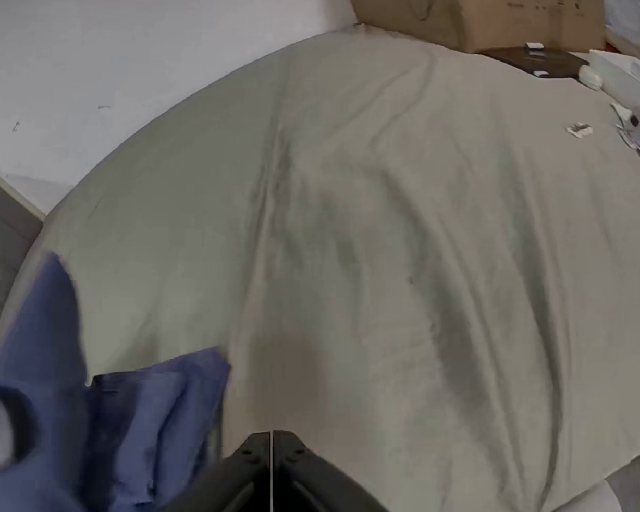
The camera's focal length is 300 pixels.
* **point (481, 264) depth (from camera):** 198 mm
* **point (208, 65) z-depth:** 855 mm
* **nearest to cam (point (163, 173)|point (54, 201)):** point (163, 173)
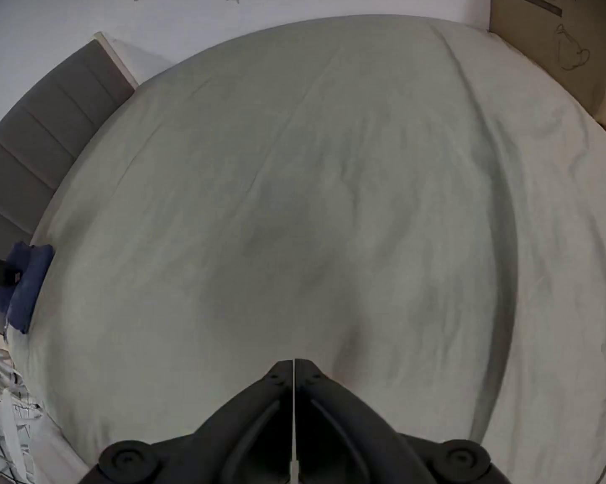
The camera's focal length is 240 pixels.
* **point (237, 348) depth (from camera):** 143 mm
* **point (243, 84) z-depth:** 352 mm
* **nearest to cam (point (493, 211)|point (242, 57)):** point (493, 211)
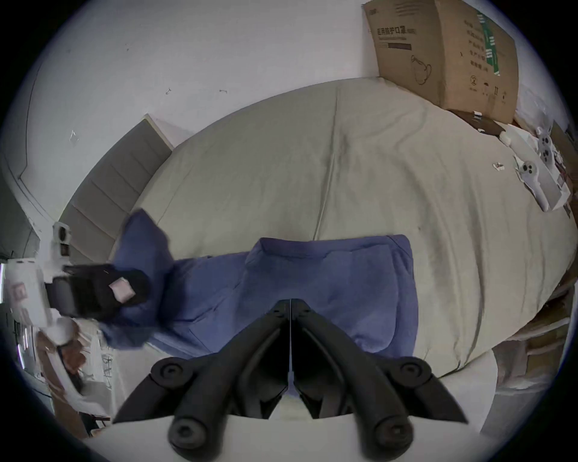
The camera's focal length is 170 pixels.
* **point (257, 184) depth (from camera):** 323 mm
* **point (205, 236) z-depth:** 294 mm
* **nearest to cam (point (343, 94)|point (257, 291)):** point (257, 291)
